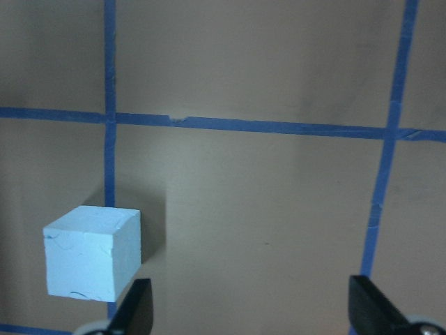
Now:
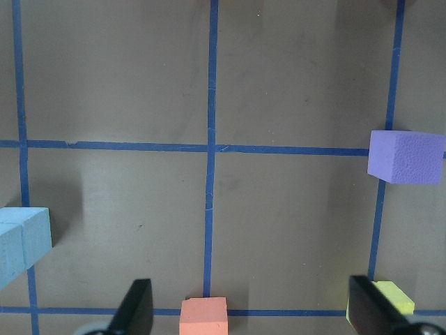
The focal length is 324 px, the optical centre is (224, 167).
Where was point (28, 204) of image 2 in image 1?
[113, 203]
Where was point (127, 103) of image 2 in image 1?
[265, 60]
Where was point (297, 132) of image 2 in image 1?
out of view
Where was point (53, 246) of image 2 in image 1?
[142, 263]
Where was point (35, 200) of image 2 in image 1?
[122, 198]
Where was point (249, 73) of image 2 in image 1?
out of view
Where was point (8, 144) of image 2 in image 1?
[89, 117]
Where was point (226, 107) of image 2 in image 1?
[424, 67]
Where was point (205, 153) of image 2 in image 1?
[380, 142]
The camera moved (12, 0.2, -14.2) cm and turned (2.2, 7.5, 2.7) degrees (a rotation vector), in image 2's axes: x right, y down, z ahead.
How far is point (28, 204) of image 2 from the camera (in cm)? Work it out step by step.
Same point in image 1: (113, 203)
Lens distortion: small
Corrected for the turn = (113, 203) rotated by (-2.2, -7.5, -2.7) degrees = (65, 225)
Shift in x = 65 - 28 = 37 px
Pixels from centre = 65 - 224 = -159 px
Depth = (focal length × move right - pixels from centre × move ahead) / shift = (324 × 12 - (-159) × (-14.2)) / 37 = (3888 - 2257.8) / 37 = 1630.2 / 37 = 44.1 cm
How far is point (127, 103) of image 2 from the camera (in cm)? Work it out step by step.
Same point in image 1: (265, 60)
Lens distortion: small
Corrected for the turn = (265, 60) rotated by (-2.2, -7.5, -2.7) degrees = (217, 74)
Shift in x = 217 - 127 = 90 px
Pixels from centre = 217 - 224 = -7 px
Depth = (focal length × move right - pixels from centre × move ahead) / shift = (324 × 12 - (-7) × (-14.2)) / 90 = (3888 - 99.4) / 90 = 3788.6 / 90 = 42.1 cm
